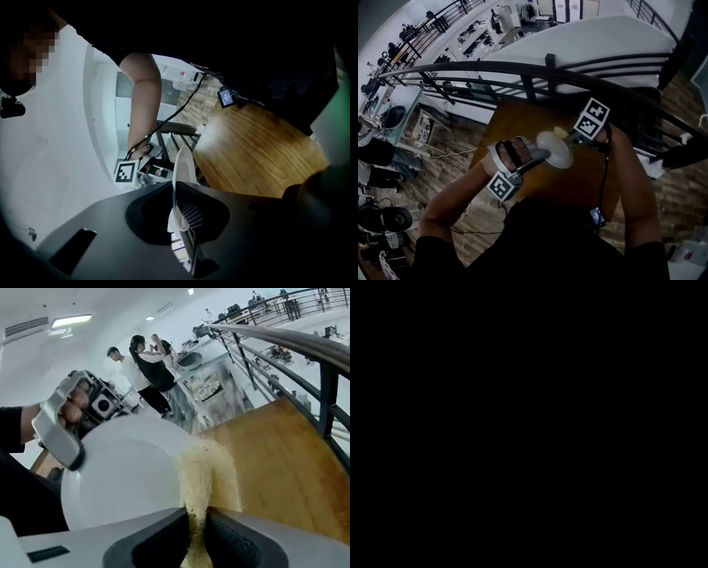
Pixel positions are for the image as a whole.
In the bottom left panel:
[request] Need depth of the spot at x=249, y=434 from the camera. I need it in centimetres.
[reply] 56.3 cm
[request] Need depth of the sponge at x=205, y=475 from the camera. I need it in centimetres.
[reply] 9.7 cm
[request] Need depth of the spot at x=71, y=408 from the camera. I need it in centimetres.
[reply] 13.7 cm
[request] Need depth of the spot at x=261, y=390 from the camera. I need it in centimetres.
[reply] 144.5 cm
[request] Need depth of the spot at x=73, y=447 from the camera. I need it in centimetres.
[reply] 11.7 cm
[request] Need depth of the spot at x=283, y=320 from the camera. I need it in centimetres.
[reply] 312.9 cm
